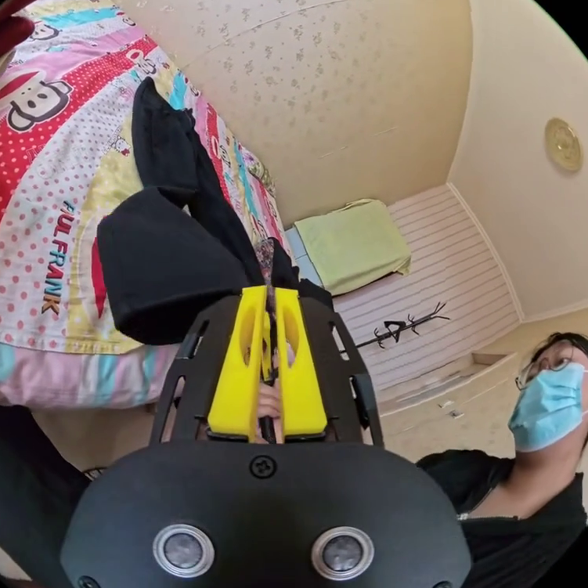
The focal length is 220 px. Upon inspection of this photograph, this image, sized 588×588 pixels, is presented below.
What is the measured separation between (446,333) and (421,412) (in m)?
1.608

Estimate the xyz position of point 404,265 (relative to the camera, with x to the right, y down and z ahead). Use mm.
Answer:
(1649, -415, 3080)

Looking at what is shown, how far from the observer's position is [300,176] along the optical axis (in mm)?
2401

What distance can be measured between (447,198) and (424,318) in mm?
2085

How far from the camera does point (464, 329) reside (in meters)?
2.798

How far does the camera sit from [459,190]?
2.937 metres

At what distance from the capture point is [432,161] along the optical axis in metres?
2.574

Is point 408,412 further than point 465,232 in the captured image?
No

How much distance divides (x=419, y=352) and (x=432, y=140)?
2959mm

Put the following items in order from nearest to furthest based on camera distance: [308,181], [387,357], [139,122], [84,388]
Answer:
[84,388], [139,122], [308,181], [387,357]

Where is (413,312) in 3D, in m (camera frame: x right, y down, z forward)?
(1.801, 0.275, 3.069)

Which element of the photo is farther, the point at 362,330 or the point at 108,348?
the point at 362,330

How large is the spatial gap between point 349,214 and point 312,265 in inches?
37.33

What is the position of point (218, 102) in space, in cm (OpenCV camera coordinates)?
(-56.9, -157.3, 133.1)

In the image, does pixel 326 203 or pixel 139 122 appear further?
pixel 326 203

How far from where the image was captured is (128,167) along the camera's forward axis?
0.403m

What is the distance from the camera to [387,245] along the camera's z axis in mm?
2926

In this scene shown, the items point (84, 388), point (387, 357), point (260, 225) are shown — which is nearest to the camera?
point (84, 388)

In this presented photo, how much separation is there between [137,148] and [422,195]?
4009mm

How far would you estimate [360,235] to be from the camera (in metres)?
2.995

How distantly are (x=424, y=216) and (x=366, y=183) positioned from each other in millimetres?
1222

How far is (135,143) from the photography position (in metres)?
0.438

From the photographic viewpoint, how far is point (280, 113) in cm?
161.1
